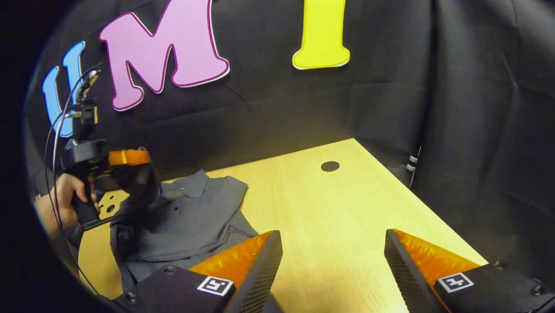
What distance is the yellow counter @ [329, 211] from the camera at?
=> about 43.4 cm
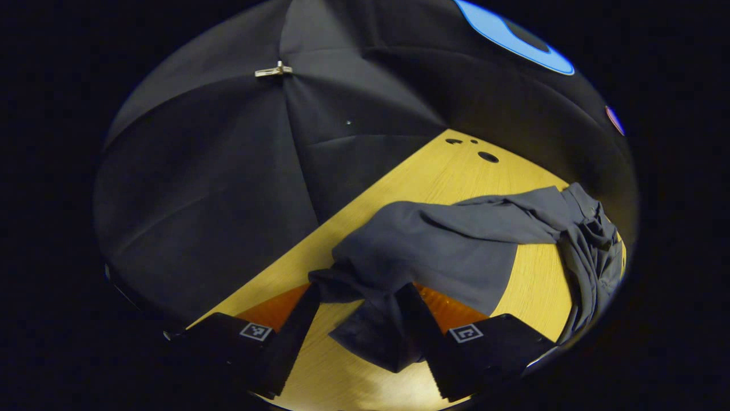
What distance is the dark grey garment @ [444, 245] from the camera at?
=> about 17.1 cm
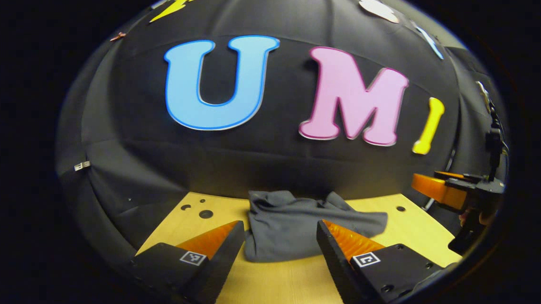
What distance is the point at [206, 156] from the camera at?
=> about 45.6 cm
